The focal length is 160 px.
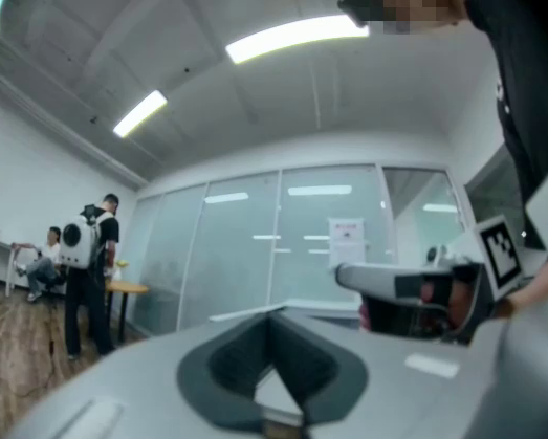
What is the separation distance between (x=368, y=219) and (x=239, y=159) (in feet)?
5.762

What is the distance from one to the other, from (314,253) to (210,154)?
7.281 feet

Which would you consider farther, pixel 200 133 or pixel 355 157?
pixel 200 133

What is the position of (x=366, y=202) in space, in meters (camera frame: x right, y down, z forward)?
(0.875, -0.171, 1.402)

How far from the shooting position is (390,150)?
5.106ft

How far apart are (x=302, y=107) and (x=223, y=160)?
143.4 centimetres

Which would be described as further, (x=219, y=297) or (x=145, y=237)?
(x=145, y=237)

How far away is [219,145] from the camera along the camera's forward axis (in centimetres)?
244.2

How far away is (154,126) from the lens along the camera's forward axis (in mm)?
2406

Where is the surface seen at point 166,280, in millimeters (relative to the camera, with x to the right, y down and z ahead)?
(-1386, 762, 1679)

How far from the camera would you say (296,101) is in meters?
2.079

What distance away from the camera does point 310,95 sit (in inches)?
77.65

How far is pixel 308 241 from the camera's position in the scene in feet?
4.609

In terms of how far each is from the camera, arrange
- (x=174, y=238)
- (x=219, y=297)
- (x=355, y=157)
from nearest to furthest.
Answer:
(x=219, y=297)
(x=355, y=157)
(x=174, y=238)

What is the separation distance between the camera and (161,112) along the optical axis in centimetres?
218.8

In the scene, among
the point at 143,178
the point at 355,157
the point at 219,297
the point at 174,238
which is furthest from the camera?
the point at 143,178

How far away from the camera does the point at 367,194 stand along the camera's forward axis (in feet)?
4.705

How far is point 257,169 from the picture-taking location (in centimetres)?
194.8

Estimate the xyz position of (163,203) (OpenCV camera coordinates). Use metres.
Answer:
(-1.815, -0.295, 2.293)

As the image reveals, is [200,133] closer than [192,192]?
No

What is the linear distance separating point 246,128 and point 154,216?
2.116 metres

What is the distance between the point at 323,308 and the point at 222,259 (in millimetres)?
1293

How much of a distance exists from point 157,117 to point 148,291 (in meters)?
3.002
